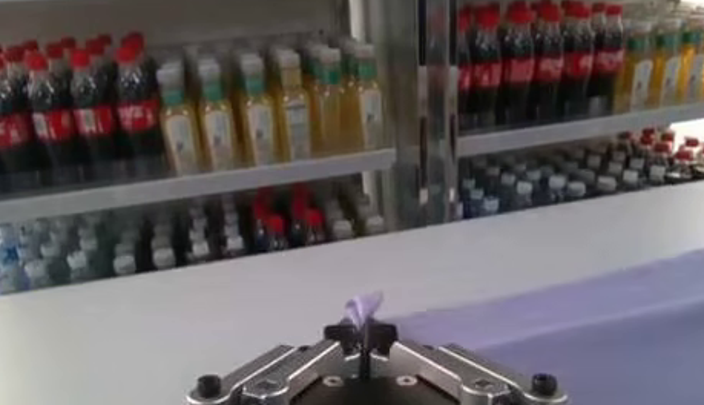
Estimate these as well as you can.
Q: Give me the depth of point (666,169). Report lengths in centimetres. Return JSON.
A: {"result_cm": 124.2}
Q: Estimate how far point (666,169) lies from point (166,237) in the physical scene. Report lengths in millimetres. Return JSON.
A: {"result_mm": 1173}
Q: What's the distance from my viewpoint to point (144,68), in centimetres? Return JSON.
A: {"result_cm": 89.0}
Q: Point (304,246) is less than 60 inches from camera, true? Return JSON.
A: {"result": true}
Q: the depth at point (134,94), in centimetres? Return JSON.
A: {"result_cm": 87.2}
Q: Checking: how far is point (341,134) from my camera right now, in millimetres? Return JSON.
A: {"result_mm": 1013}
